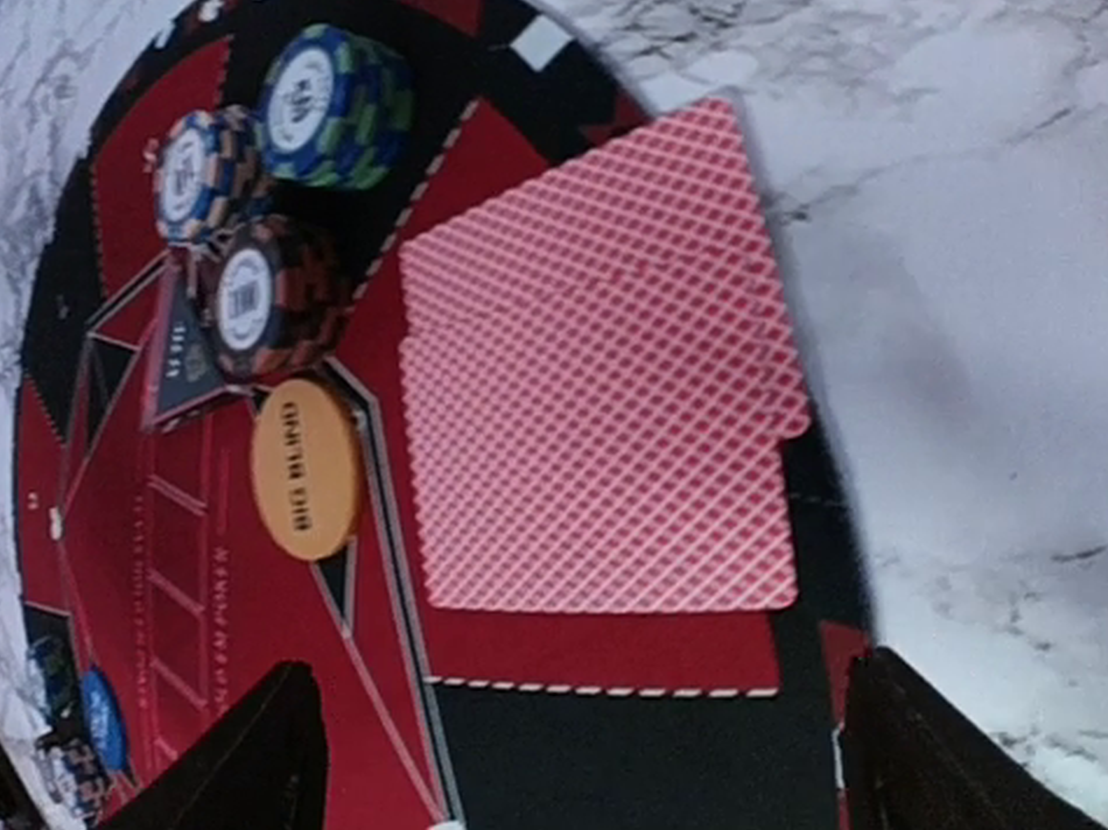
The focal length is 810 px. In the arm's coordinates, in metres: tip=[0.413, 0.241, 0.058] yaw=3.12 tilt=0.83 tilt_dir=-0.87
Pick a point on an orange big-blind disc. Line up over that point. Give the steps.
Orange big-blind disc: pixel (304, 448)
Where the gripper would land: (740, 621)
Offset right in the image ≈ -0.120 m
Offset up in the image ≈ 0.026 m
Image right, in the arm's axes = (cos(yaw), sin(yaw)) = (cos(3.12), sin(3.12)) = (-1.000, 0.022)
Image up, in the arm's axes = (-sin(yaw), cos(yaw)) = (-0.022, -1.000)
Move = offset right × image right + offset up × image up = -0.120 × (-1.000, 0.022) + 0.026 × (-0.022, -1.000) = (0.119, -0.029) m
New position = tip + move = (0.413, 0.241) + (0.119, -0.029) = (0.532, 0.212) m
Distance to move = √(0.119² + (-0.029)²) = 0.122 m
Lined up to begin with (within 0.02 m)? 0.122 ≥ 0.02, so no
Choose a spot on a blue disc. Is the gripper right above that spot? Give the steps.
Blue disc: pixel (101, 709)
Where the gripper would land: (740, 621)
Offset right in the image ≈ -0.305 m
Offset up in the image ≈ -0.108 m
Image right, in the arm's axes = (cos(yaw), sin(yaw)) = (cos(3.12), sin(3.12)) = (-1.000, 0.022)
Image up, in the arm's axes = (-sin(yaw), cos(yaw)) = (-0.022, -1.000)
Move = offset right × image right + offset up × image up = -0.305 × (-1.000, 0.022) + (-0.108) × (-0.022, -1.000) = (0.307, 0.101) m
New position = tip + move = (0.413, 0.241) + (0.307, 0.101) = (0.720, 0.342) m
Distance to move = √(0.307² + 0.101²) = 0.323 m
Lined up (within 0.02 m)? 0.323 ≥ 0.02, so no
